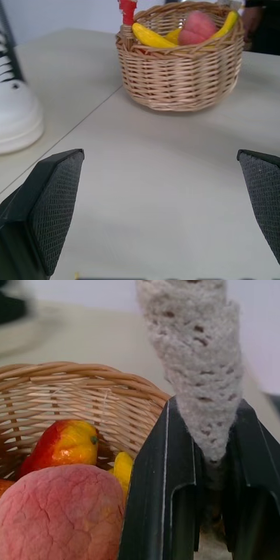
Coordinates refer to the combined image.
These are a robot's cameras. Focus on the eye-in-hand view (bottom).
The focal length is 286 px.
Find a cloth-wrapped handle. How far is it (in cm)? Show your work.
Position in the image: (194, 351)
Edge pixels: (156, 350), (239, 329)
Span in the image = sqrt((239 - 156)**2 + (350 - 329)**2) = 86 px
Real span ~ 1.8 cm
Distance = focal length * real span / span in the image = 286 * 1.8 / 86 = 6.0 cm
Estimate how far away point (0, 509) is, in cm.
12.9
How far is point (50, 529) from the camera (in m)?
0.12
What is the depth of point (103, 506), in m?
0.14
